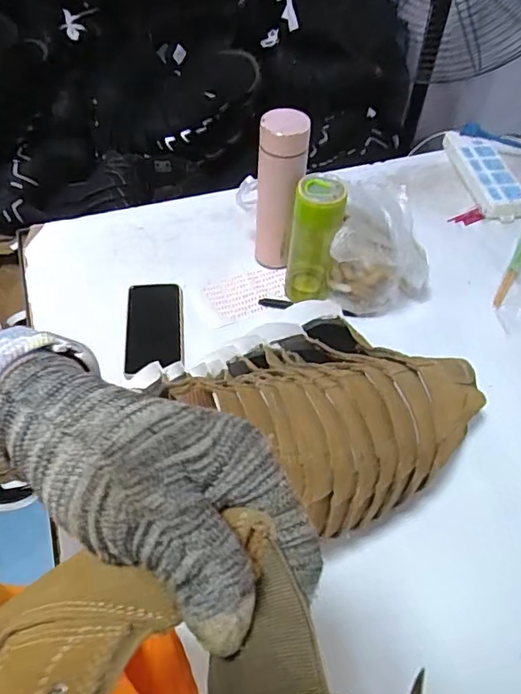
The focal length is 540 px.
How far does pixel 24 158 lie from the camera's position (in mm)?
1579

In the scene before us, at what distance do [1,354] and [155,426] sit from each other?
78mm

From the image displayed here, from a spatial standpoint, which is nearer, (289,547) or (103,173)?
(289,547)

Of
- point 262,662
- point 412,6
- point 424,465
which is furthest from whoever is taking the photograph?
point 412,6

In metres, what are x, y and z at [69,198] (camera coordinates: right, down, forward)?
(-0.548, -0.427, 1.535)

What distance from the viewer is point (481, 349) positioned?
0.783 meters

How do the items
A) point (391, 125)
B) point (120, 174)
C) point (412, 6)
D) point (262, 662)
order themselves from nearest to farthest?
point (262, 662) < point (412, 6) < point (120, 174) < point (391, 125)

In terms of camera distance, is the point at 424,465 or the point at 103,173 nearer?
the point at 424,465

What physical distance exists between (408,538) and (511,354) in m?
0.300

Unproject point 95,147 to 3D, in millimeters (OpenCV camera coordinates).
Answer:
(-525, -633, 1698)

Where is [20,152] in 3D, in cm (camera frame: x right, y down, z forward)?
(-72.2, -58.5, 160.0)

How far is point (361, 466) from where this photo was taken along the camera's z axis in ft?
1.657

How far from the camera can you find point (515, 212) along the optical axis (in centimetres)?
96.1

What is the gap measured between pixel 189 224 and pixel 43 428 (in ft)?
2.524

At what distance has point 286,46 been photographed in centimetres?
171.0

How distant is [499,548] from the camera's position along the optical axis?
665 millimetres

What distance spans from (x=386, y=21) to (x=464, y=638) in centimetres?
158.5

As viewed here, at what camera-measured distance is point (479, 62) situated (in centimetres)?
129.0

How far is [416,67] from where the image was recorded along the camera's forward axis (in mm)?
1428

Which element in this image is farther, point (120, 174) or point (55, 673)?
point (120, 174)

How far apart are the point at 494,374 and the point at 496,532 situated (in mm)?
211

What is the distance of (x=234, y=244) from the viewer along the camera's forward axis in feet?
2.913

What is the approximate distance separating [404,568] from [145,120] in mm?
1520
